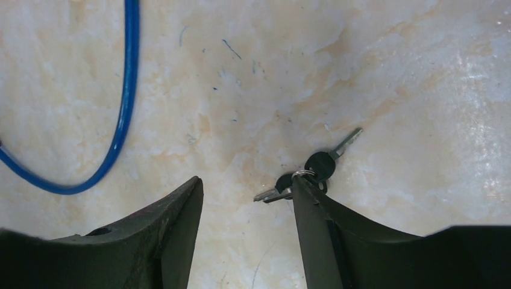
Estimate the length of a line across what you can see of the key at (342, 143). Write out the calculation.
Actual size ≈ 4.8 cm
Edges: (315, 172), (359, 127)
Size in the image = sqrt((359 - 315)^2 + (172 - 127)^2) = 63 px
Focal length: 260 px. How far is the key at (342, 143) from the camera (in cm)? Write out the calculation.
Depth = focal length * actual size / size in the image = 260 * 4.8 / 63 = 19.8 cm
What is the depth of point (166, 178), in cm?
30.1
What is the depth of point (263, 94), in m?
0.221
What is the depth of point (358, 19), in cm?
17.7
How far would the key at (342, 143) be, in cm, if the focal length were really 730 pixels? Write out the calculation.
Depth = focal length * actual size / size in the image = 730 * 4.8 / 63 = 55.6 cm
